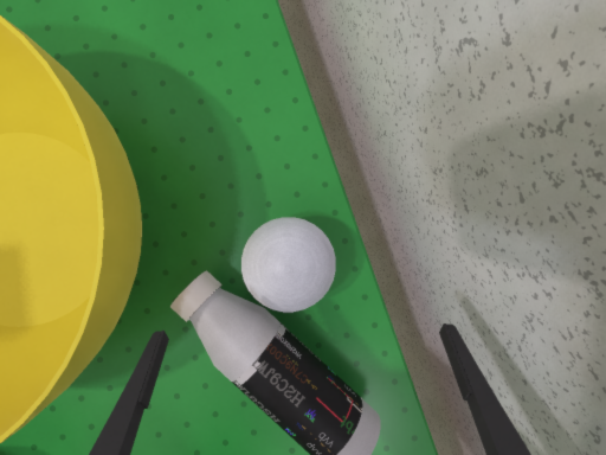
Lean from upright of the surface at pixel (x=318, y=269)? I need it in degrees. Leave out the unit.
51
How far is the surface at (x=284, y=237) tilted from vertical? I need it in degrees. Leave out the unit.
53
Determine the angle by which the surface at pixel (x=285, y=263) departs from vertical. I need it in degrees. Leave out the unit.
83
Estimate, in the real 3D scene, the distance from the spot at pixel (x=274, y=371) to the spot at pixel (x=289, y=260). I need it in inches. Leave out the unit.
2.6
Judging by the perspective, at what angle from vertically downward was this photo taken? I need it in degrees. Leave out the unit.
1
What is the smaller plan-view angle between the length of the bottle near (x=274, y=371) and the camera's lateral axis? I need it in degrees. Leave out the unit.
43
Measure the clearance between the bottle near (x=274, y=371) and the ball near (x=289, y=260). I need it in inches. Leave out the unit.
0.2
